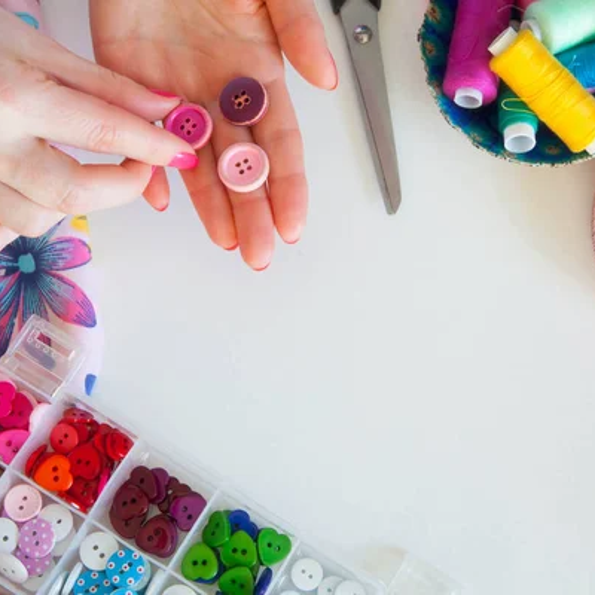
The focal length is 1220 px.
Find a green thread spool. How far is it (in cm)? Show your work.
Pixel: (516, 122)
Endpoints: (503, 84), (525, 152)
Apparent span = sqrt((525 - 503)^2 + (152 - 84)^2) = 71 px
Actual span: about 2.9 cm
Distance from the camera = focal length * actual span / apparent span = 1220 * 2.9 / 71 = 49.8 cm
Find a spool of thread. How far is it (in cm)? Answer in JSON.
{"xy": [551, 91], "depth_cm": 48.2}
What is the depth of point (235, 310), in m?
0.518
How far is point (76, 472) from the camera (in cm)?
49.6
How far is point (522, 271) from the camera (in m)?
0.515
